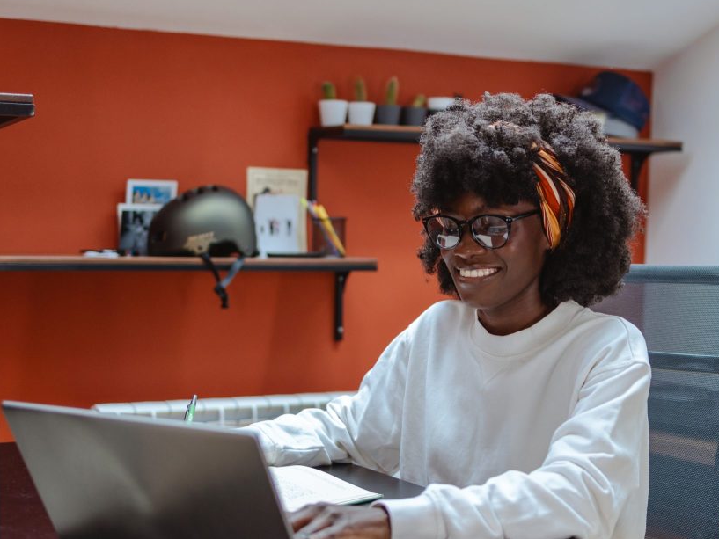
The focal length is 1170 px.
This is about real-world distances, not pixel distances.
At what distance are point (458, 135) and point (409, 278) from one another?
5.48 ft

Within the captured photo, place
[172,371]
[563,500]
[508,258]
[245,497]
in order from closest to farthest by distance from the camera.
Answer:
[245,497]
[563,500]
[508,258]
[172,371]

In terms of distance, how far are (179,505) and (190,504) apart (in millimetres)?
18

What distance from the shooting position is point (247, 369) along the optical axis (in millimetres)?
3239

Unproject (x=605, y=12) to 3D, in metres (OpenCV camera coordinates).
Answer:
(0.70, -0.73, 3.32)

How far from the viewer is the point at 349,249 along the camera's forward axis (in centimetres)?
337

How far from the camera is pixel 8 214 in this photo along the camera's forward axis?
117 inches

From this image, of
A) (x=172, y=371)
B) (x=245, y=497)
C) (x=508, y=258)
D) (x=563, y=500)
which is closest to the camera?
(x=245, y=497)

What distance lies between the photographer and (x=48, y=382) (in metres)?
3.02

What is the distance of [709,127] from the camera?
11.5 feet

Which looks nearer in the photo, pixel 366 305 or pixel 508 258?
pixel 508 258

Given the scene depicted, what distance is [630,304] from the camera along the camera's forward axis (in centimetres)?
198

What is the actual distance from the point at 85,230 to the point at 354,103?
785 mm

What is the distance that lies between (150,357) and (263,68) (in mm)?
845

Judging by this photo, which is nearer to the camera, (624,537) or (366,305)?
(624,537)

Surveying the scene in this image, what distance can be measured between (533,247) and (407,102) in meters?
1.67

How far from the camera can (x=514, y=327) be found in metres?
1.85

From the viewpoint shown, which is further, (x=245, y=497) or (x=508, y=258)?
(x=508, y=258)

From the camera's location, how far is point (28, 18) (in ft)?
9.76

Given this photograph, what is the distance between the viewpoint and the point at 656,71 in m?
3.72

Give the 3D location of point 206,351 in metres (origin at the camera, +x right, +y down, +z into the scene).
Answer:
(-0.42, 0.22, 3.18)

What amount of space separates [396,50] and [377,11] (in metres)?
0.22

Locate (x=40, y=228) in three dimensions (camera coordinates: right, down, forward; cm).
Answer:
(-81, -10, 301)
